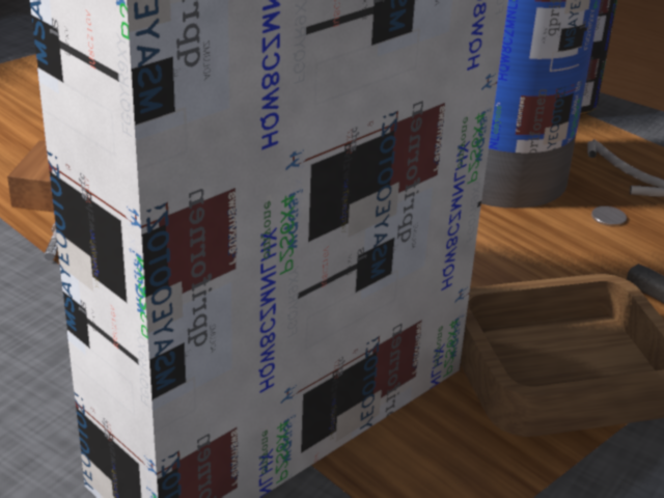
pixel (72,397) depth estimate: 528 millimeters.
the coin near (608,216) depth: 689 millimeters.
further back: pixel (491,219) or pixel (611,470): Pixel (491,219).
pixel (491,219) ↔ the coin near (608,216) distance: 75 millimeters.
